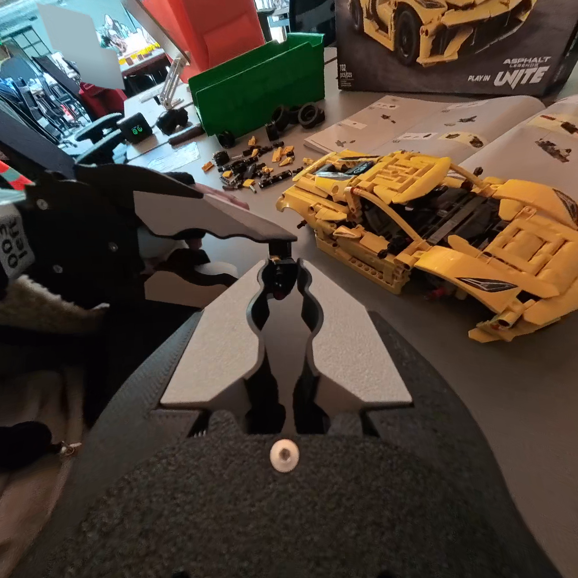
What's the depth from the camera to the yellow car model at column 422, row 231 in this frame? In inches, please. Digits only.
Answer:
7.6
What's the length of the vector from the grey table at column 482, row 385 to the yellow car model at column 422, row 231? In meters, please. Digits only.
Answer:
0.116
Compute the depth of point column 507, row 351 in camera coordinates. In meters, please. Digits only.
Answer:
0.163
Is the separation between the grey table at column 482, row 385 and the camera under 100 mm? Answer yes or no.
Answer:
no
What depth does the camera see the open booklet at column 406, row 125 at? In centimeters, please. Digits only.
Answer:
37.4
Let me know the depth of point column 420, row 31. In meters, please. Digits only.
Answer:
0.383
